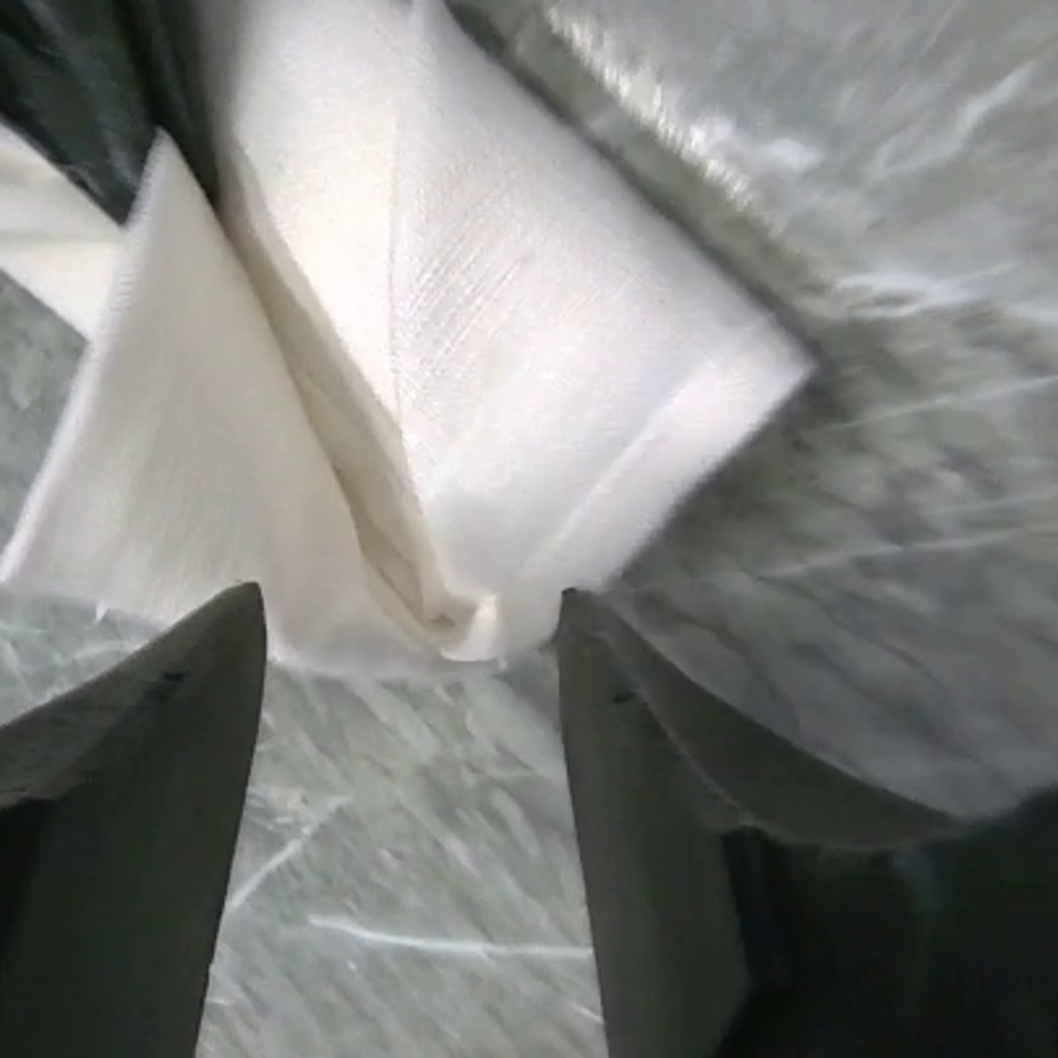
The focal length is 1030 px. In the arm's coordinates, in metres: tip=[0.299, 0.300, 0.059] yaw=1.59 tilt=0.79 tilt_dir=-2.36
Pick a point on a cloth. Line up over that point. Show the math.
Cloth: pixel (414, 387)
Spot straight below the gripper: (472, 575)
Error right in the picture: about -0.005 m
Error up in the picture: about 0.031 m
Picture right, in the arm's axes = (cos(yaw), sin(yaw)) = (cos(1.59), sin(1.59)) = (-0.019, 1.000)
Picture up, in the arm's axes = (-sin(yaw), cos(yaw)) = (-1.000, -0.019)
Move = error right * picture right + error up * picture up = -0.005 * (-0.019, 1.000) + 0.031 * (-1.000, -0.019) = (-0.031, -0.006) m
Target = tip + move = (0.299, 0.300) + (-0.031, -0.006) = (0.268, 0.294) m
Length of the move = sqrt((-0.031)^2 + (-0.006)^2) = 0.032 m
Already lined up (within 0.02 m)? 0.032 >= 0.02, so no
